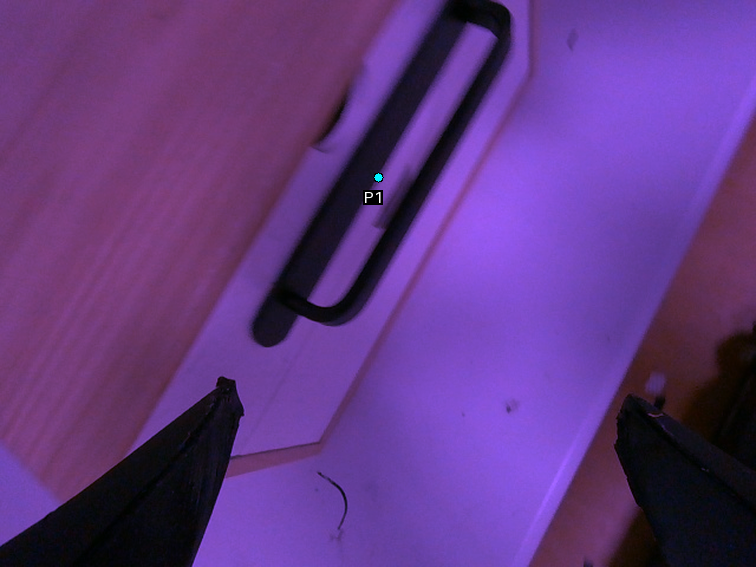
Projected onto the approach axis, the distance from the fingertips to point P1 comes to 4.9 in.
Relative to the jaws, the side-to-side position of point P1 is 0.3 in left.
